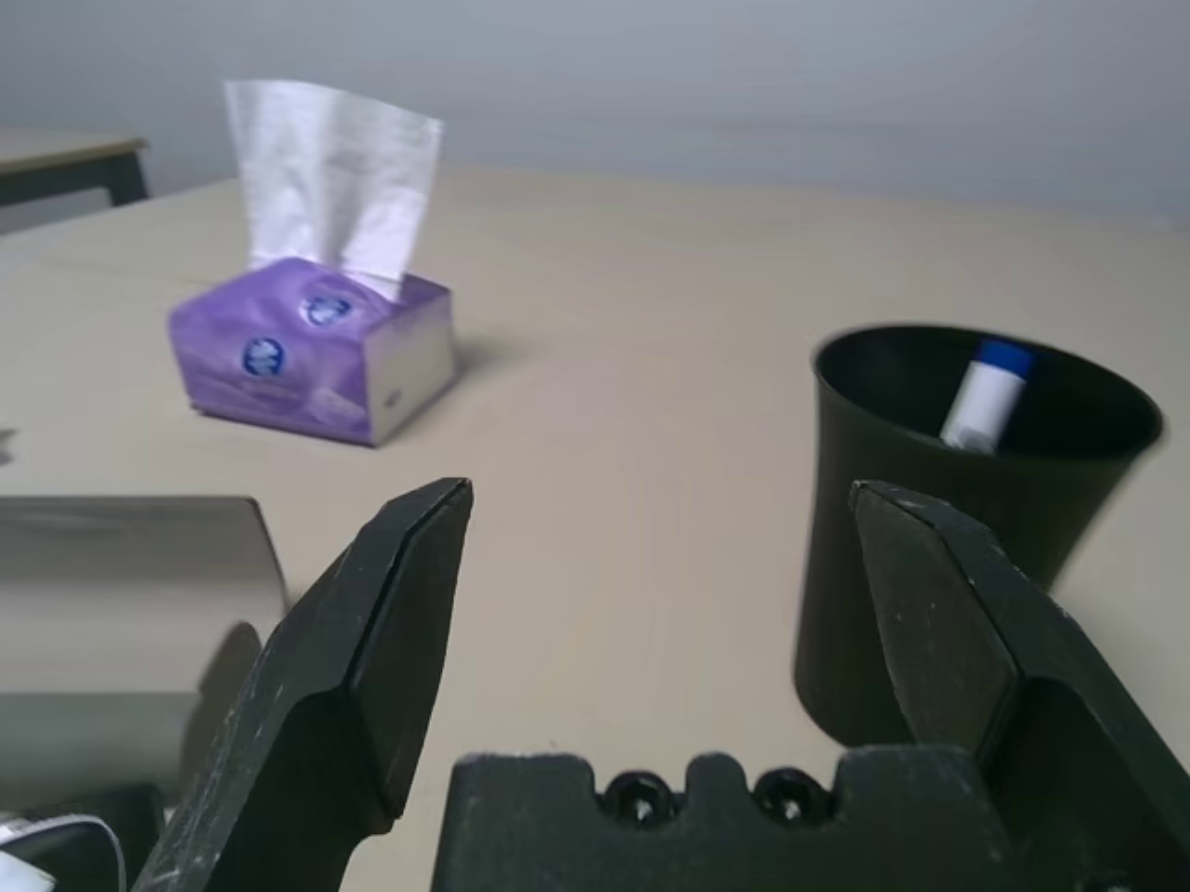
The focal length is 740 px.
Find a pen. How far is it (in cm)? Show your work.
Position in the image: (977, 391)
Edge pixels: (960, 384), (1014, 407)
Span in pixels = sqrt((1014 - 960)^2 + (407 - 384)^2) = 59 px
True span: about 1.6 cm
Depth = focal length * true span / span in pixels = 740 * 1.6 / 59 = 20.1 cm
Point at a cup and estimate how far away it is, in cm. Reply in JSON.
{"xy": [1004, 495], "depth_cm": 16.6}
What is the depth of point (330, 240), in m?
0.397
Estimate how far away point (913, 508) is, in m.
0.107
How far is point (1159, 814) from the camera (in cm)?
6.3
